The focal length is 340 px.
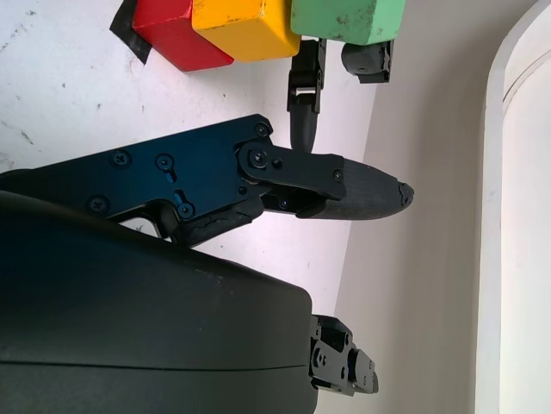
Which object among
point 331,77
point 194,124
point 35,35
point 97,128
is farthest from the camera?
point 331,77

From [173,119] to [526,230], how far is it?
90.7 centimetres

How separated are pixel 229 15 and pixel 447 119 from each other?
3.201 ft

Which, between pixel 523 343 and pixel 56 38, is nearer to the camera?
pixel 56 38

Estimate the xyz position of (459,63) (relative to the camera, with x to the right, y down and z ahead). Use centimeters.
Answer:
(54.8, -44.8, 104.3)

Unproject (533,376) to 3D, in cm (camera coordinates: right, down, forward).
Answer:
(54.3, 36.5, 72.7)

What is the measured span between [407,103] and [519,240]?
501 millimetres

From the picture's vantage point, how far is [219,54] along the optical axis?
22.9 cm

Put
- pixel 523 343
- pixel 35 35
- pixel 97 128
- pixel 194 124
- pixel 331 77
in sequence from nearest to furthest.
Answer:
pixel 35 35 < pixel 97 128 < pixel 194 124 < pixel 331 77 < pixel 523 343

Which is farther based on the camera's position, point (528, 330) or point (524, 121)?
point (524, 121)

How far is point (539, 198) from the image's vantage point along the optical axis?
0.848 metres

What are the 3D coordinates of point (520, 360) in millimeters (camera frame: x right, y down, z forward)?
(528, 340, 745)

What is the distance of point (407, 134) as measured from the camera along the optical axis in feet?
3.331

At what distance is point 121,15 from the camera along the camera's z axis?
0.679 feet

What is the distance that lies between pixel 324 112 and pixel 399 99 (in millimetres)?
620

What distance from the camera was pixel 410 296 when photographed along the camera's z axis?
2.797ft

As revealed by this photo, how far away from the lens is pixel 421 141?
995 millimetres

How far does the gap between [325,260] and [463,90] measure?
75.0 cm

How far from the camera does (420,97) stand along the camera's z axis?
41.08 inches

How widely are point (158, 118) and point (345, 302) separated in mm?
769

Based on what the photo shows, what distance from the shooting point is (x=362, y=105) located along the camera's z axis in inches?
30.00

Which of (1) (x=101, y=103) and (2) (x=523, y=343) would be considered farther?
(2) (x=523, y=343)

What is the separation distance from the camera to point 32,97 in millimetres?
167
